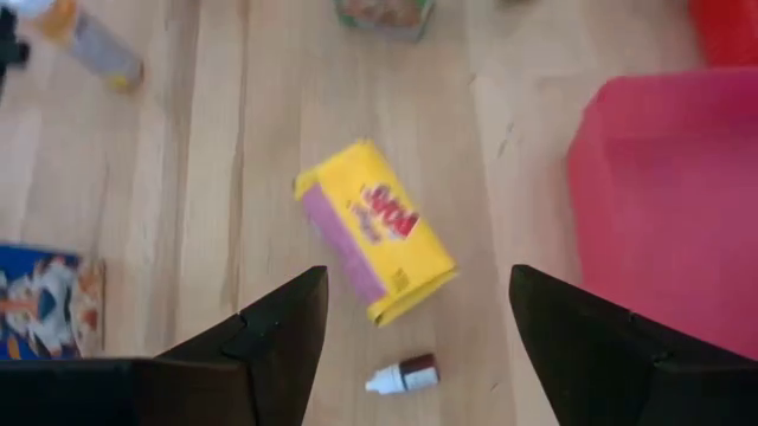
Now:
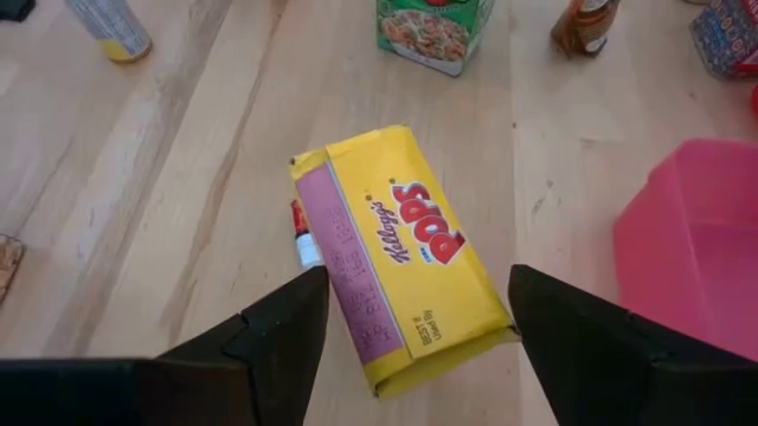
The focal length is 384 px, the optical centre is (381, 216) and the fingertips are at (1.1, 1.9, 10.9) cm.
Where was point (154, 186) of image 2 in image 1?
[185, 195]
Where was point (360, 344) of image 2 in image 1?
[361, 297]
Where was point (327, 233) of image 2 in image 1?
[328, 232]
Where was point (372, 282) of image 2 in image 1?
[361, 259]
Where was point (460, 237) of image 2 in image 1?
[414, 216]
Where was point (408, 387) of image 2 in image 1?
[395, 317]
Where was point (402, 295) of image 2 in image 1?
[381, 264]
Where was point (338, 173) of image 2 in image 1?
[326, 189]
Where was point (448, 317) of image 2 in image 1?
[412, 271]
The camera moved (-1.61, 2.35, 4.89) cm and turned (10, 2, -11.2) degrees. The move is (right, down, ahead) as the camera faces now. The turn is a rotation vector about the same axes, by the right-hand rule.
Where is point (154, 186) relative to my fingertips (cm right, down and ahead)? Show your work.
Same point in image 1: (185, 195)
Lens distortion: small
With the camera's turn undone = (185, 195) rotated by (-10, -2, 11.2) degrees = (170, 222)
Disparity in y = 222 - 186 = 36 px
Pixels from centre = 222 - 216 = 6 px
Depth = (focal length * move down - pixels from centre * move ahead) / disparity = (384 * 2.35 - 6 * 4.89) / 36 = (902.4 - 29.34) / 36 = 873.06 / 36 = 24.3 cm
Right of the camera = (x - centre x) * depth / focal length = (154 - 381) * 24.3 / 384 = -14.4 cm
Down from the camera = (y - centre y) * depth / focal length = (186 - 216) * 24.3 / 384 = -1.9 cm
Offset = (right, down, depth) - fingertips = (-14.4, -1.9, 24.3) - (1.1, 1.9, 10.9) = (-15.5, -3.8, 13.4) cm
Would the fingertips close on that exact spot? no
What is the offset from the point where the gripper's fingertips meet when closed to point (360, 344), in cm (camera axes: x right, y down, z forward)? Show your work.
Same point in image 1: (361, 297)
Lens distortion: small
With the camera's turn undone = (361, 297) rotated by (-10, -2, 11.2) degrees = (323, 363)
Disparity in x = 323 - 360 = -37 px
Pixels from centre = 323 - 381 = -58 px
Depth = (focal length * move right - pixels from centre * move ahead) / disparity = (384 * (-1.61) - (-58) * 4.89) / (-37) = (-618.24 - (-283.62)) / (-37) = -334.62 / (-37) = 9.0 cm
Right of the camera = (x - centre x) * depth / focal length = (360 - 381) * 9.0 / 384 = -0.5 cm
Down from the camera = (y - centre y) * depth / focal length = (344 - 216) * 9.0 / 384 = 3.0 cm
Offset = (right, down, depth) - fingertips = (-0.5, 3.0, 9.0) - (1.1, 1.9, 10.9) = (-1.6, 1.1, -1.9) cm
Would the fingertips close on that exact spot? yes
